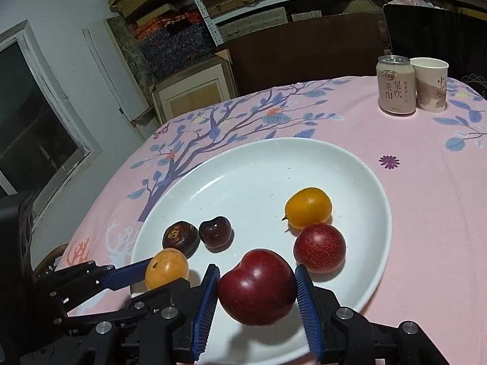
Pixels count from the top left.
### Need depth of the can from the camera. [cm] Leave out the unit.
25.4

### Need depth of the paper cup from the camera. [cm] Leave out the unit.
23.1

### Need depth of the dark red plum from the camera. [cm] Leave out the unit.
9.8

